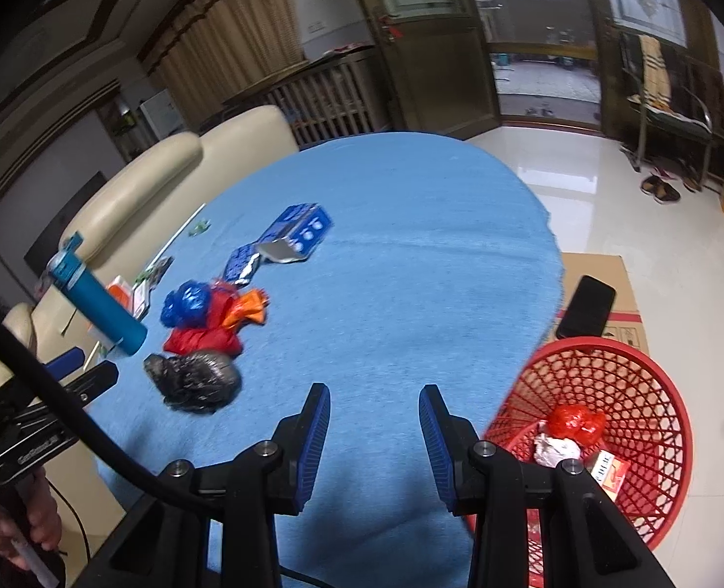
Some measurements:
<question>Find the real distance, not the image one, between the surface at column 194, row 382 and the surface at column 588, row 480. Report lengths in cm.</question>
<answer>28.5 centimeters</answer>
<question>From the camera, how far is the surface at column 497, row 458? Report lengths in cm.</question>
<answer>6.5 centimeters</answer>
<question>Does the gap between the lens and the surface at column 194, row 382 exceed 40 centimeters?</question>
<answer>No</answer>
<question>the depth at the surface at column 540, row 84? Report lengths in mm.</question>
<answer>2211 millimeters</answer>
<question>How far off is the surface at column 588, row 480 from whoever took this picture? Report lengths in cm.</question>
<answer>5.0 centimeters</answer>
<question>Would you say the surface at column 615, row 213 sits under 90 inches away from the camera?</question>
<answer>Yes</answer>
